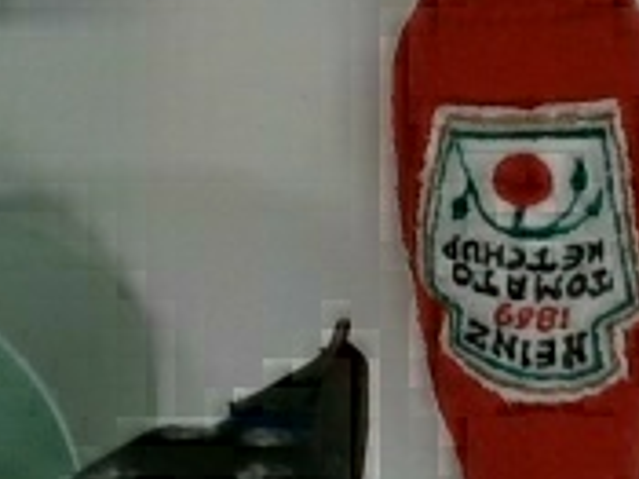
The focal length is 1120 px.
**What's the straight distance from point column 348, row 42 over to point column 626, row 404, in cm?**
about 13.1 cm

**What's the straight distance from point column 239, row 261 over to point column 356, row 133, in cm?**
about 5.1 cm

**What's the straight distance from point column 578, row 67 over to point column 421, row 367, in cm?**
about 10.1 cm

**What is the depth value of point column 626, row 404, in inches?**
about 11.7 in

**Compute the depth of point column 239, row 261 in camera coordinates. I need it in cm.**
about 33.5 cm

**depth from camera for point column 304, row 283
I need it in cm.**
about 33.4 cm

